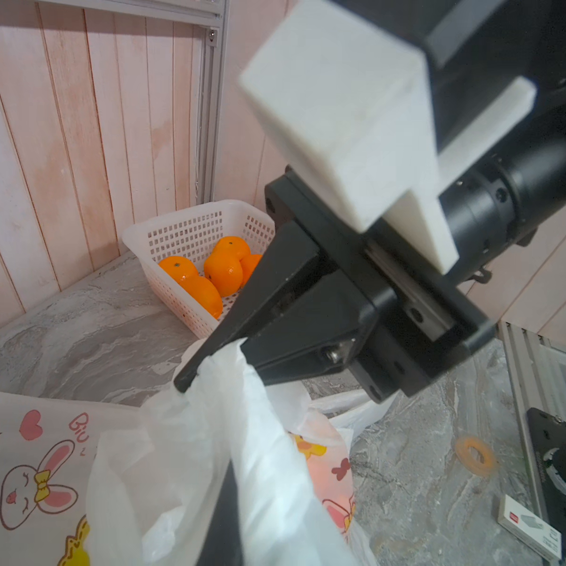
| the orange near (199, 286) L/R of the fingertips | Left |
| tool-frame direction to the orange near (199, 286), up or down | Down |
